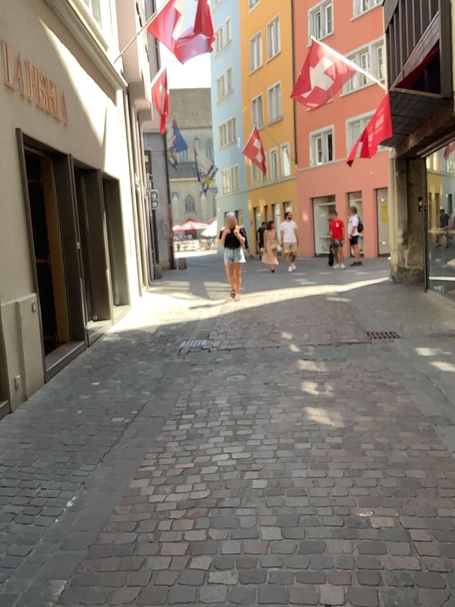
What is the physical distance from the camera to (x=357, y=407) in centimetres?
457

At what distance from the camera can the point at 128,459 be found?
3804mm

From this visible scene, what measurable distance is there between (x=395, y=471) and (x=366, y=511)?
0.54m

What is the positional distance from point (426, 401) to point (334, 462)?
54.9 inches

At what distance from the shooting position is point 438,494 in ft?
10.2

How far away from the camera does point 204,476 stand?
11.3 feet

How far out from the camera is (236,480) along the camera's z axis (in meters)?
3.38

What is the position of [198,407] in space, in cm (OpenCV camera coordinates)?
(-23, 81, 483)

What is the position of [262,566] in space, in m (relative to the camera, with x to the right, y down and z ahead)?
(0.14, 1.05, 2.49)

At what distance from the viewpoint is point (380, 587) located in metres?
2.32

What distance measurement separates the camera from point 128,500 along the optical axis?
321 centimetres

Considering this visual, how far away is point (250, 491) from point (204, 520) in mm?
374

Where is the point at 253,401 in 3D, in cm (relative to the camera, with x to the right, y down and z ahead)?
(20, 77, 488)

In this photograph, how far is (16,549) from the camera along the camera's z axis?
2770mm

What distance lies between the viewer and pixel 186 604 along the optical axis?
89.2 inches
